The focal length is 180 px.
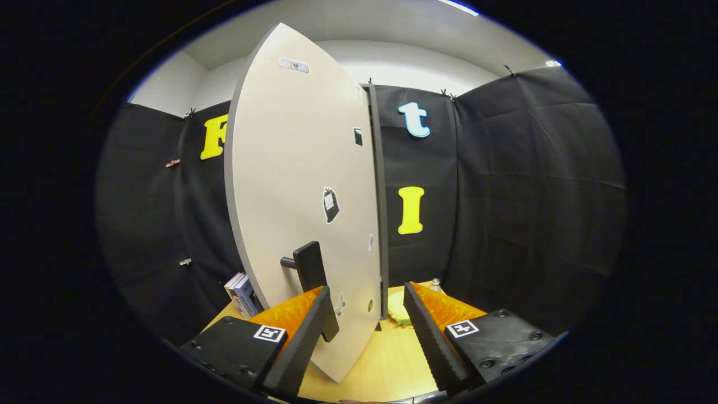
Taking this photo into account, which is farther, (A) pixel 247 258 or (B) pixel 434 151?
(B) pixel 434 151

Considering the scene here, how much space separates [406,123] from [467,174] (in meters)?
0.544

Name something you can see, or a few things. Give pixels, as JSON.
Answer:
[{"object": "shoe cabinet door", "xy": [297, 202]}, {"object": "dark bar handle", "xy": [311, 274]}, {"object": "light wooden counter", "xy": [387, 365]}, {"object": "small dark sticker", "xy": [331, 205]}]

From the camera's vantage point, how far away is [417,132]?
40.38 inches

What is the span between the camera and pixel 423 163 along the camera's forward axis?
1.067 meters

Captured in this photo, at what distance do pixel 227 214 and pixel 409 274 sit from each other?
123.7 cm

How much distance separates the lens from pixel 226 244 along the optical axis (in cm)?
82.6

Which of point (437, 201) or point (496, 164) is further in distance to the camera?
point (437, 201)

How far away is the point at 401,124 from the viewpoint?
3.310 ft

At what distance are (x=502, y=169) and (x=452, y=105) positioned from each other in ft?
2.189

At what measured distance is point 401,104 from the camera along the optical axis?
98.6 cm

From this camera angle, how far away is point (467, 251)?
3.541 feet

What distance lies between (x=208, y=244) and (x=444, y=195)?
5.012 feet

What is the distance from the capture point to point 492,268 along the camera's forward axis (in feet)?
2.818

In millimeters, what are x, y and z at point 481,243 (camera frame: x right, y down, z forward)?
(740, 248, 966)

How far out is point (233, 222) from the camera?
13.0 centimetres

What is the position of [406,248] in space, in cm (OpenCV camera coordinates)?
(28.6, 29.3, 114.3)
